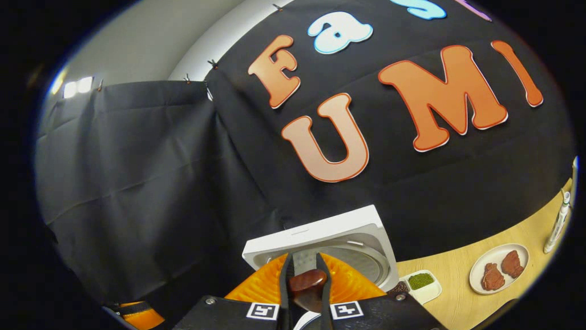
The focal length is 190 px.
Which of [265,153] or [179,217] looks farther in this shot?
[265,153]

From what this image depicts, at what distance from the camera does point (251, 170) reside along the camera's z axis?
3.145ft

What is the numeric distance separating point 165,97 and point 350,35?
0.953m

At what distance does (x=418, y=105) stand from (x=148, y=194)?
984 mm

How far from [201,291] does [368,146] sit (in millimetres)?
874

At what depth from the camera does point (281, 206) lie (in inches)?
36.37

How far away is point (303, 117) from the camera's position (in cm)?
71.4

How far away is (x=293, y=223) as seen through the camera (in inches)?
35.89

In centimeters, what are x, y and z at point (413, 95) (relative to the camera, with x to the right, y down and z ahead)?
(35.5, -24.2, 42.9)

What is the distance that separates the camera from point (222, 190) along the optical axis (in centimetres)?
78.6

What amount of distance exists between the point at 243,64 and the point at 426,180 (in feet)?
3.371

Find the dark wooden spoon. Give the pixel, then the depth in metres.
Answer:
[306,282], 0.089 metres

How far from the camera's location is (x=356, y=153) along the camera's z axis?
24.43 inches

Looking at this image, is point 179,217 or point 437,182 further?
point 179,217

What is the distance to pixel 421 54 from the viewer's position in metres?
0.364

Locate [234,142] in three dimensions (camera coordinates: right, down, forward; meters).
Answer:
(-0.319, -0.141, 0.969)

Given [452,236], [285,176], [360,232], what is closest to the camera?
[360,232]

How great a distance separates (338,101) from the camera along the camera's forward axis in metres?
0.597
